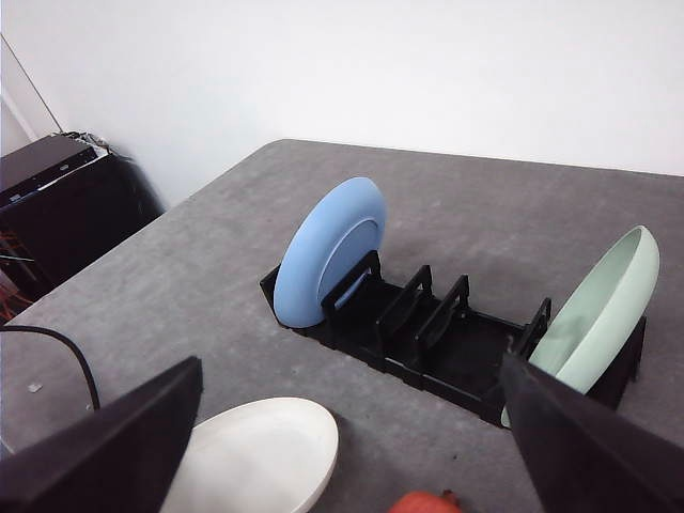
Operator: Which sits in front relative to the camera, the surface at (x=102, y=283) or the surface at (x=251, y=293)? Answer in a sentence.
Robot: The surface at (x=251, y=293) is the nearer one.
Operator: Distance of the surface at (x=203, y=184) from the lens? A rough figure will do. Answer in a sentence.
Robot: Its depth is about 152 centimetres.
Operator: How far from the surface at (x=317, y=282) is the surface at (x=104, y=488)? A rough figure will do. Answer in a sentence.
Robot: They're about 44 centimetres apart.
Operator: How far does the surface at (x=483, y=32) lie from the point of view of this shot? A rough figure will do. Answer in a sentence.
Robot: That's 73 centimetres.
